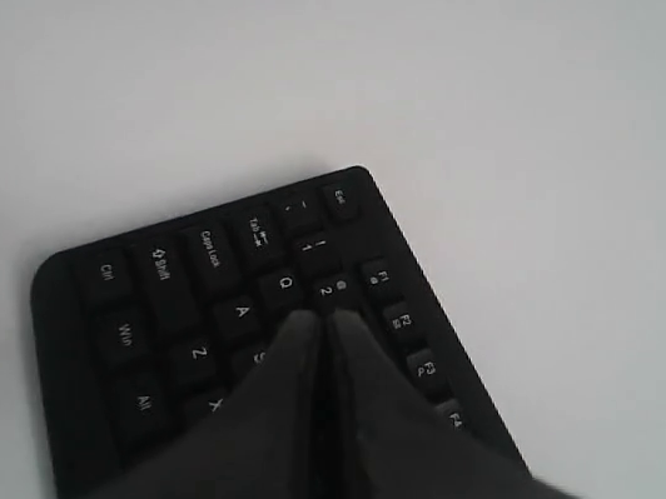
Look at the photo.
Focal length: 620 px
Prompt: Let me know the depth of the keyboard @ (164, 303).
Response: about 21.8 cm

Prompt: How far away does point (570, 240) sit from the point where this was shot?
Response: about 29.5 cm

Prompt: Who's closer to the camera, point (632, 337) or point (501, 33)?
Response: point (632, 337)

